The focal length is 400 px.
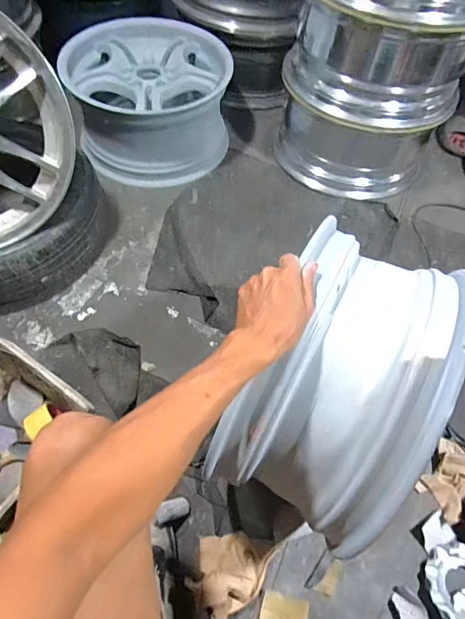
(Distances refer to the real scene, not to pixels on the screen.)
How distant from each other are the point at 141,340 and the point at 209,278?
8.91 inches

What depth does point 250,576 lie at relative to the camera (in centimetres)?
67.6

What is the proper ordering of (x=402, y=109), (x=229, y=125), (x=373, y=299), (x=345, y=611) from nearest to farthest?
(x=373, y=299) < (x=345, y=611) < (x=402, y=109) < (x=229, y=125)

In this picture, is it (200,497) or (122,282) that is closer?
(200,497)

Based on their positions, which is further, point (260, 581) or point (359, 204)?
point (359, 204)

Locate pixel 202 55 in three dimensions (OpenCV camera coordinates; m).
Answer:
(-0.087, -0.737, 1.167)

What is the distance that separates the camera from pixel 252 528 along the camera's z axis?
0.731m

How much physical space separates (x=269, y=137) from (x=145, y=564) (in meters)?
1.242

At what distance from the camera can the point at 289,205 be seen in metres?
1.152

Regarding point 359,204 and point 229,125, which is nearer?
point 359,204

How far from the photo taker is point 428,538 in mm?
740

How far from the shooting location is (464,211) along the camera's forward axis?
1.146 m

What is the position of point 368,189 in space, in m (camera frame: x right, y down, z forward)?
(0.413, -0.363, 1.221)

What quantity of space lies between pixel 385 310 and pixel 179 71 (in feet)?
3.166

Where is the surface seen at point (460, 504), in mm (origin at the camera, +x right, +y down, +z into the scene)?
(429, 367, 759)

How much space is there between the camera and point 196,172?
1193 millimetres

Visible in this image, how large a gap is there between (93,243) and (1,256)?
0.700 feet

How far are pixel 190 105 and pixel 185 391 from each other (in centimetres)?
94.3

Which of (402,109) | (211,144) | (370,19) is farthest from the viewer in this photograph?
(211,144)

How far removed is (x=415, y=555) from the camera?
724mm

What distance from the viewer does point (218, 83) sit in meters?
1.069

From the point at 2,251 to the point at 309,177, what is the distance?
0.878 metres

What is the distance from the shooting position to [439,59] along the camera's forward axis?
922 mm
